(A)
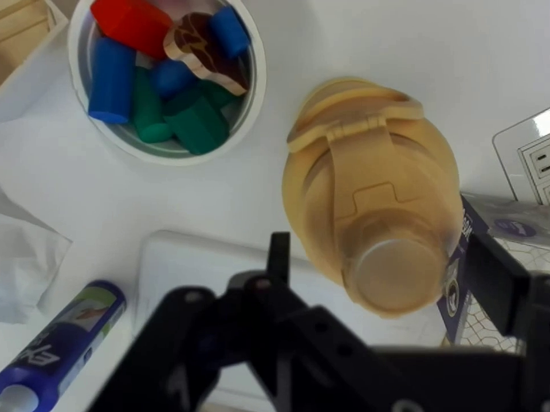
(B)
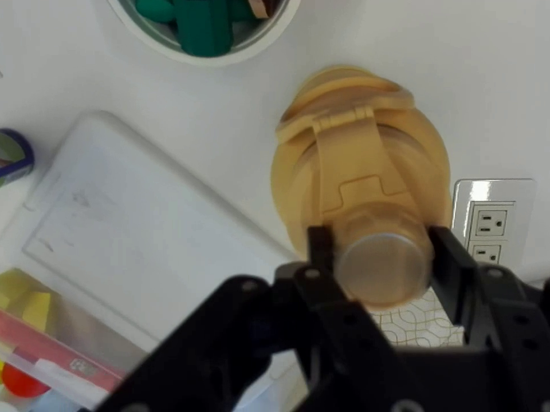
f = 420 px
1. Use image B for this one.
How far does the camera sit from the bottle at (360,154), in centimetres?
14.7 centimeters.
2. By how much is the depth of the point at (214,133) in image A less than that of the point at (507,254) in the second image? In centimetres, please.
8.5 centimeters.
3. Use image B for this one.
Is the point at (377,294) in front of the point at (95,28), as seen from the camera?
Yes.
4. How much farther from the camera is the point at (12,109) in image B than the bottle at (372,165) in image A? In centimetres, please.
25.5 centimeters.
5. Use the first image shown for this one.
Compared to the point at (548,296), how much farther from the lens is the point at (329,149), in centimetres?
6.0 centimeters.
